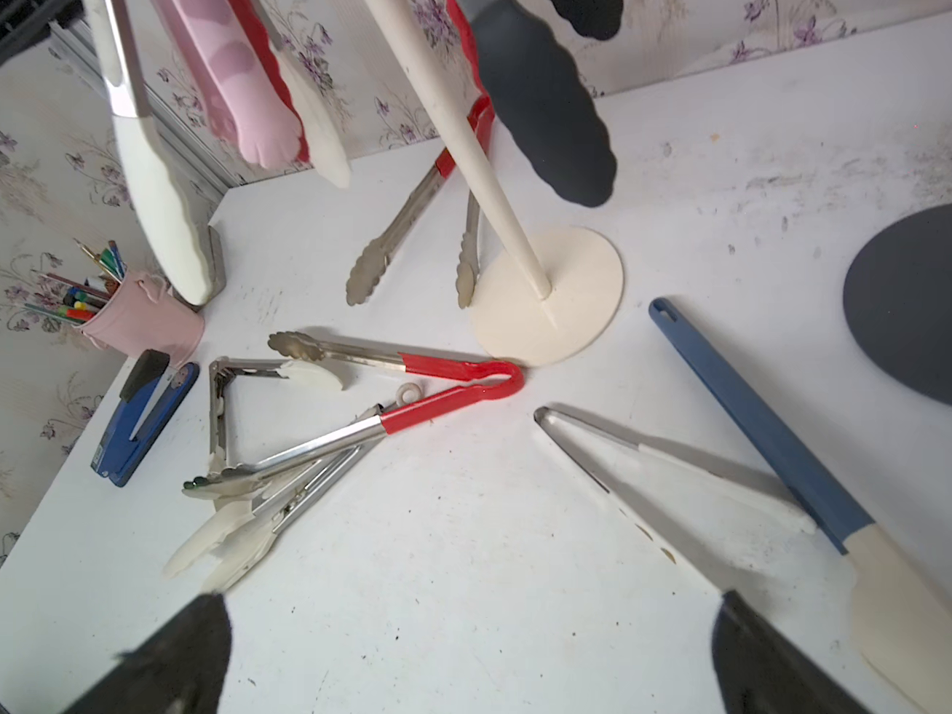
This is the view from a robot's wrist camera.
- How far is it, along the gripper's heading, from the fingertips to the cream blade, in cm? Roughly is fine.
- Approximately 7 centimetres
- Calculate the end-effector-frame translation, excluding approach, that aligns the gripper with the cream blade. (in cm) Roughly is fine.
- Right by 20 centimetres, down by 10 centimetres
